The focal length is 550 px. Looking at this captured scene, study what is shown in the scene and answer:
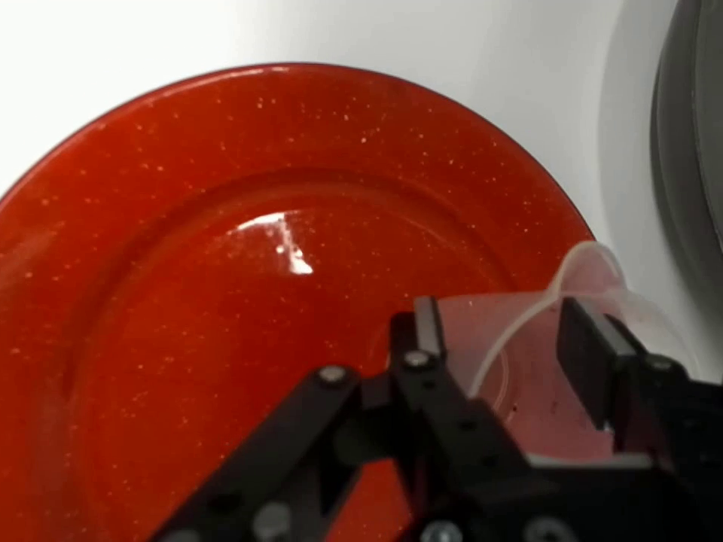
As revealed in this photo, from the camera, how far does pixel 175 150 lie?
203 millimetres

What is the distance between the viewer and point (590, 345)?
0.476 feet

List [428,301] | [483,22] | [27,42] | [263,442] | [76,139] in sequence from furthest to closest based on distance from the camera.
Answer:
[483,22]
[27,42]
[76,139]
[428,301]
[263,442]

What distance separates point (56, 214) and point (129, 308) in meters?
0.040

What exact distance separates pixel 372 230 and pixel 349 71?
6.1 centimetres

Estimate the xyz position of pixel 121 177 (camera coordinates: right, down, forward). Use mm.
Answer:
(-83, -33, 200)

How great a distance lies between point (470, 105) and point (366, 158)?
0.063 m

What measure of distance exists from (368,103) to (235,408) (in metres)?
0.127

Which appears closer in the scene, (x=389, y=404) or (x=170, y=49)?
(x=389, y=404)

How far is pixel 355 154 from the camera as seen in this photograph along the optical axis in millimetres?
214

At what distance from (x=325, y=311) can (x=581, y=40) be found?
0.175m

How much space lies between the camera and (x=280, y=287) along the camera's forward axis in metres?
0.219

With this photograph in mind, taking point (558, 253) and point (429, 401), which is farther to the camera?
point (558, 253)

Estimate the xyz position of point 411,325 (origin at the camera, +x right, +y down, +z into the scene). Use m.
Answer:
(0.014, 0.015, 0.155)

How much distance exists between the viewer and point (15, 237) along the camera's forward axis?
7.54 inches

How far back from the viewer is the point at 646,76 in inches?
10.21

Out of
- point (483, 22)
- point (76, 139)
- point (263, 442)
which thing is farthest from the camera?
point (483, 22)

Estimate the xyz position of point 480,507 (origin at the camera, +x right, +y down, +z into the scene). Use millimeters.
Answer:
(17, 34, 78)

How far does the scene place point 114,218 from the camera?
20.1 centimetres

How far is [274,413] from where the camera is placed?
0.108 meters

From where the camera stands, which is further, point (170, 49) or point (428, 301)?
point (170, 49)

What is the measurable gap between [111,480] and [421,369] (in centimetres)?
14.3

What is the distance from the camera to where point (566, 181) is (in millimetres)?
251
